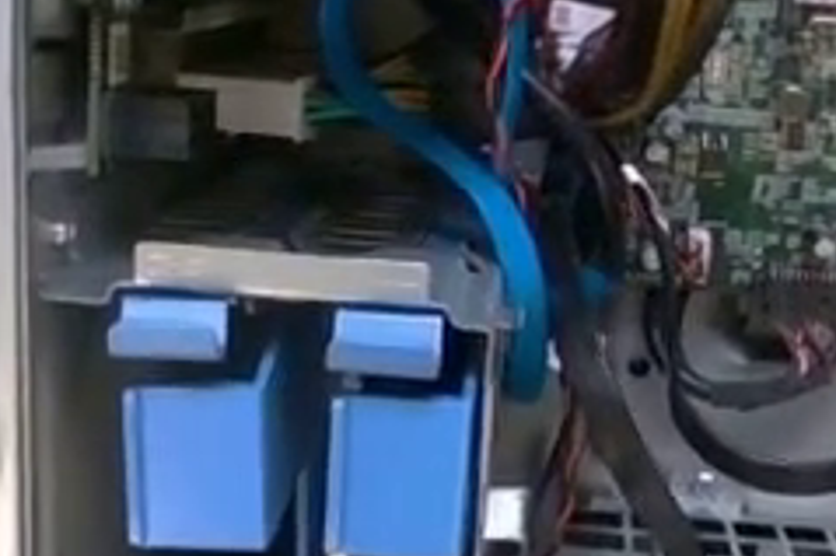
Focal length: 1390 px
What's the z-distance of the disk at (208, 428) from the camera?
Approximately 8.3 in
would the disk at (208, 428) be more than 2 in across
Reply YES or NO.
NO
